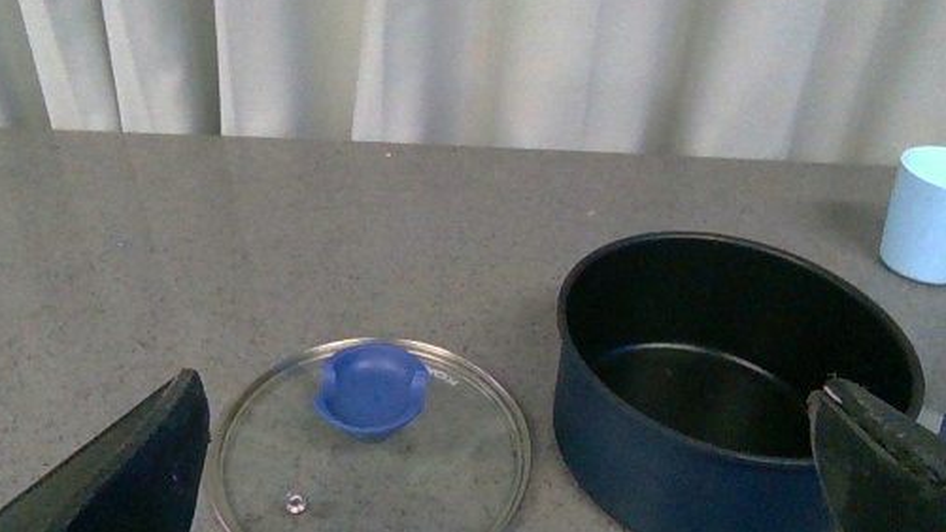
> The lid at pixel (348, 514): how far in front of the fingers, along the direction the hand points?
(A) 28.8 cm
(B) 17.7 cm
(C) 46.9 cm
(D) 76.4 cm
(B)
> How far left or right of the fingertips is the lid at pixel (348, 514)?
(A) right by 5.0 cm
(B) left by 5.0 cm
(B)
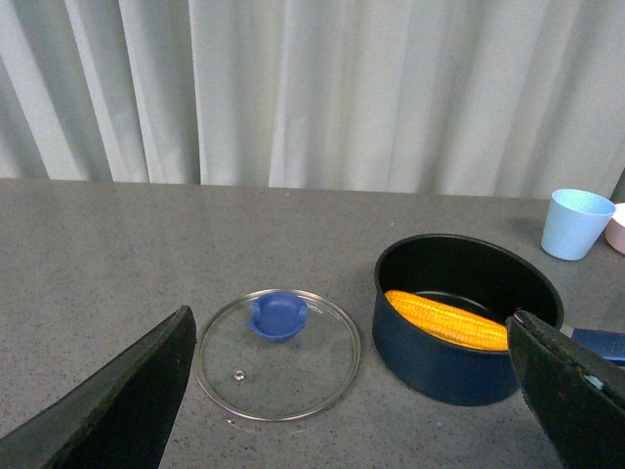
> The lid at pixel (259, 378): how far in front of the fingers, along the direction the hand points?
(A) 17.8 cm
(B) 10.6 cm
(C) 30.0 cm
(A)
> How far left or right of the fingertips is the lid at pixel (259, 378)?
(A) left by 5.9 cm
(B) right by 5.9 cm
(A)
